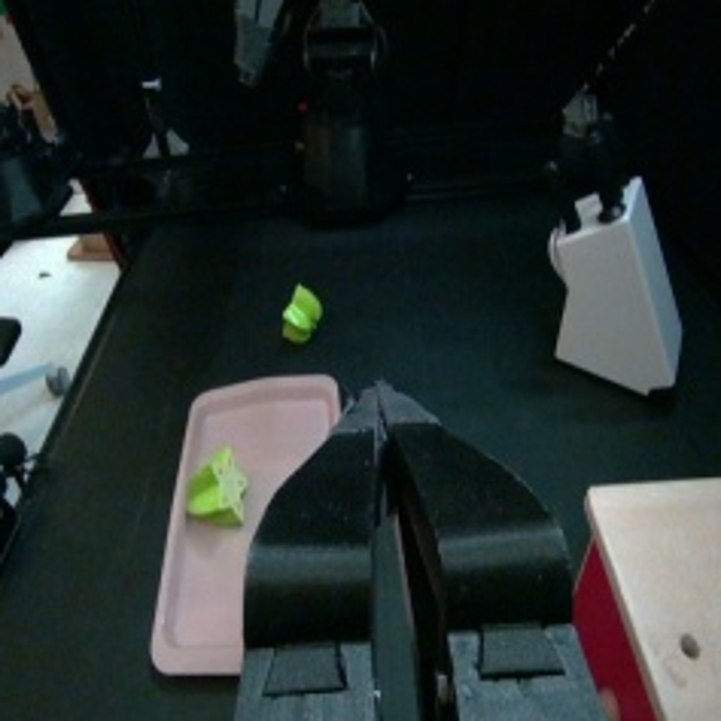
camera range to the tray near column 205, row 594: 0.365 metres.
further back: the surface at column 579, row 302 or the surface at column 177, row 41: The surface at column 177, row 41.
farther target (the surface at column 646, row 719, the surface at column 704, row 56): The surface at column 704, row 56.
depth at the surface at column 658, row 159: 0.707 metres.
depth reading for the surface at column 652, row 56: 0.710 metres.
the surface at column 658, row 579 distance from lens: 0.243 metres.
